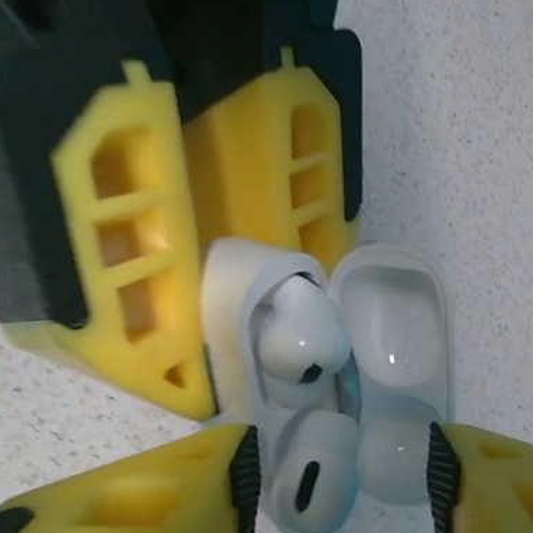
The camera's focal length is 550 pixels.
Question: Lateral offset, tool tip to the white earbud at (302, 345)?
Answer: It comes to 6 millimeters to the left.

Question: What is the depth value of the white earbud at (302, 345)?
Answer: Maybe 87 millimeters.

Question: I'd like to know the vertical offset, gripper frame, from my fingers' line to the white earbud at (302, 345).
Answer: 19 millimeters up.

